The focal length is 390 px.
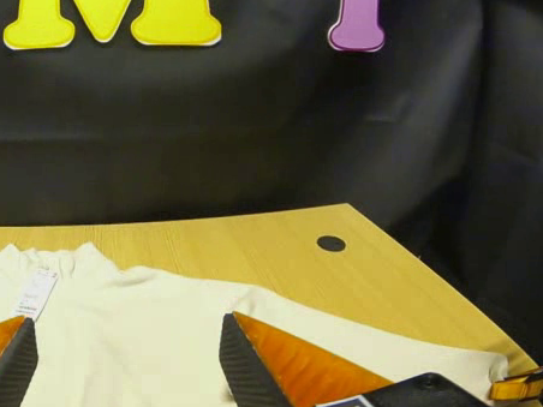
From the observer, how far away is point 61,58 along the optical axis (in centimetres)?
47.4

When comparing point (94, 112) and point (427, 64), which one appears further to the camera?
point (427, 64)

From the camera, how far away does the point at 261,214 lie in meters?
0.738

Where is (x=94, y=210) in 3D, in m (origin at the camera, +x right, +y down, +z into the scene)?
(-0.306, 0.019, 0.618)

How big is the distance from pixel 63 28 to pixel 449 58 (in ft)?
2.684

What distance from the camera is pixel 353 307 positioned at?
20.17 inches

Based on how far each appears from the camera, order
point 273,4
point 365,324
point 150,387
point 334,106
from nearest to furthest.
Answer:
point 150,387, point 365,324, point 273,4, point 334,106

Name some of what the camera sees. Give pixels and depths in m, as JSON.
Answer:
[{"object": "wooden table", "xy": [215, 243], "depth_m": 0.619}, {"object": "cream long-sleeved garment", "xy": [119, 405], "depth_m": 0.285}]

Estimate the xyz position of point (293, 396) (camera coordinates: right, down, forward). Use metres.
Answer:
(0.011, 0.062, 0.098)

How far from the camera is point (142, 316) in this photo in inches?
15.95

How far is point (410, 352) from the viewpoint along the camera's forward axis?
1.319 ft

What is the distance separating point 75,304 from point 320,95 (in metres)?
0.570

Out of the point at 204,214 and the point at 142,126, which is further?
the point at 204,214

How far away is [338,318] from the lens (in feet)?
1.517

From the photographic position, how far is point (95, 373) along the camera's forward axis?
1.014 ft

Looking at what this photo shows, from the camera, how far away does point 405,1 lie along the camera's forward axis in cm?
67.3

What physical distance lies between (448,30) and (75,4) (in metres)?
0.792

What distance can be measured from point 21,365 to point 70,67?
21.09 inches
